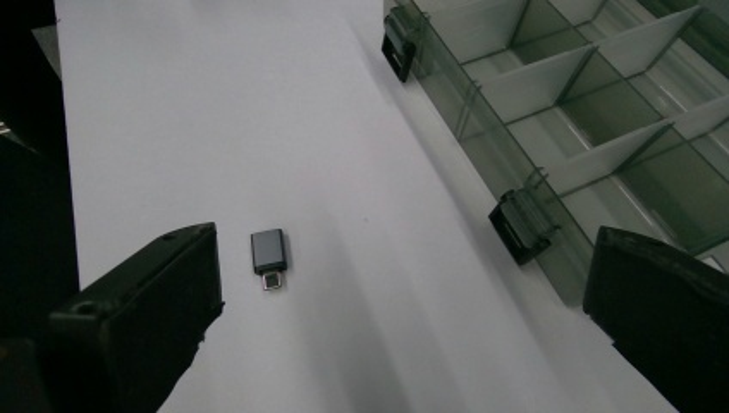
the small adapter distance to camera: 0.169 m.
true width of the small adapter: 0.015 m.
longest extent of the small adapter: 0.025 m.
